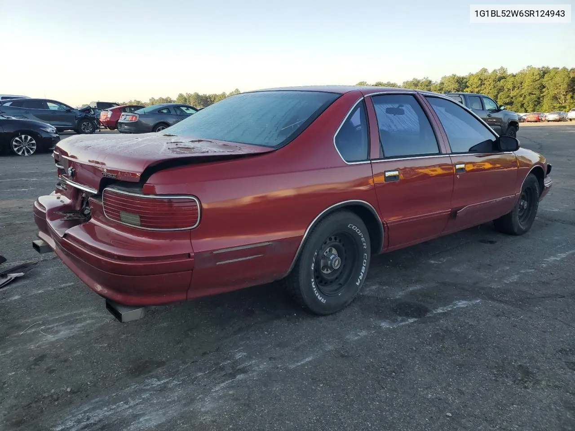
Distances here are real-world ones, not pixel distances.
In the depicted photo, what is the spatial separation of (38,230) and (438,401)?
2.87m

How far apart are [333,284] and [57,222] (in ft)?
6.13

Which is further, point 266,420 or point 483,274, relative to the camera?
point 483,274

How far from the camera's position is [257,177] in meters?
2.45

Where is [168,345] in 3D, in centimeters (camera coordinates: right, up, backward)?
(-72, -79, -265)

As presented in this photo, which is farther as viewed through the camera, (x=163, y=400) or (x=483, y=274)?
(x=483, y=274)

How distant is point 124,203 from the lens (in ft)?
7.42

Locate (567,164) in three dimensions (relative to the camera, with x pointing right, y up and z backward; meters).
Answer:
(7.16, 1.30, -11.17)

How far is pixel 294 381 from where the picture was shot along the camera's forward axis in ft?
7.57

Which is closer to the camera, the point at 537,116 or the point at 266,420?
the point at 266,420

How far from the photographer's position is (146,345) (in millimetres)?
2635

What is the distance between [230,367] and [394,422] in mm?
916

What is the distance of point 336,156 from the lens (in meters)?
2.87

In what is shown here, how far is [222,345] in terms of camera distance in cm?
266

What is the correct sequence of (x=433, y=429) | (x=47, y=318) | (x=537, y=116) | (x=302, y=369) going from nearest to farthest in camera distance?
(x=433, y=429) < (x=302, y=369) < (x=47, y=318) < (x=537, y=116)

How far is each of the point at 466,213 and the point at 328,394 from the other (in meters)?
2.46

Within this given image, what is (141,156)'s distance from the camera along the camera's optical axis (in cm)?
228

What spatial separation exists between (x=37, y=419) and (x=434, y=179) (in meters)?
3.05

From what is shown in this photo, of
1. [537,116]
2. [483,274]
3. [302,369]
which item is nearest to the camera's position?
[302,369]

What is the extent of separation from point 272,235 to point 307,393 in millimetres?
881

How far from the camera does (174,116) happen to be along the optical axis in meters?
15.9

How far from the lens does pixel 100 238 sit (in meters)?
2.32

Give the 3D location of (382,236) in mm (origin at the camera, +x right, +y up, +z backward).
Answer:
(708, -159, -3252)
